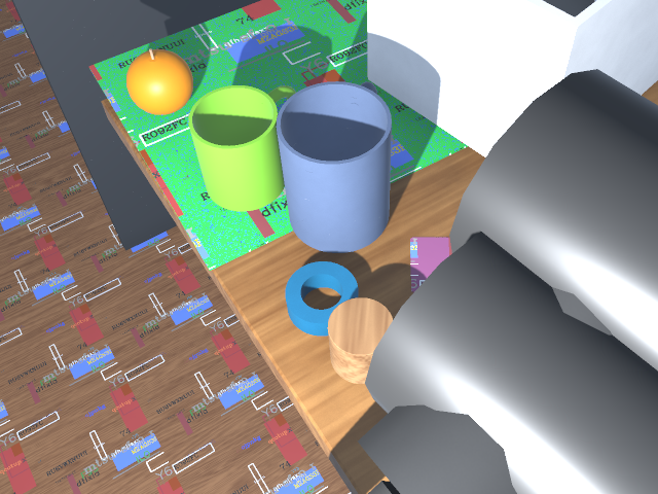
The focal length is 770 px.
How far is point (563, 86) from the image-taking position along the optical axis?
298 mm

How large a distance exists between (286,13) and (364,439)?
1.962ft

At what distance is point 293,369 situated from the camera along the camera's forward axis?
0.57m

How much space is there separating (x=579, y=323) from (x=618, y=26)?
369mm

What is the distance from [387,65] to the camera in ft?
2.31

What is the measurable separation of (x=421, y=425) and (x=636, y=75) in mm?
498

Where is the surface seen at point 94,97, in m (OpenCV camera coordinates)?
(-0.349, -0.222, 1.146)

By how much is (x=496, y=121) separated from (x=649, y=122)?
0.36m

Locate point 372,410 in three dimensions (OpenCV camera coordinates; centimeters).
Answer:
(3.1, 11.6, 54.4)

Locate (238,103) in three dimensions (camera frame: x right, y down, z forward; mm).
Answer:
(-76, -120, 644)

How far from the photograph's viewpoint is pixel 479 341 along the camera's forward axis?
282 mm

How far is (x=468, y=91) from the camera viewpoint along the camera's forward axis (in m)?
0.64

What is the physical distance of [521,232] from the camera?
28.9cm

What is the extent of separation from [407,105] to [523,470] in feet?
1.63

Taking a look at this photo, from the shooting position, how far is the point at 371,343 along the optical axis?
0.53 m

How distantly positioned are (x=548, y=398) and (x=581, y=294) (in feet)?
0.13

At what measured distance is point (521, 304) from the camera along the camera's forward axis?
0.28 meters

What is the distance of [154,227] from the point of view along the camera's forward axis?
4.654 ft
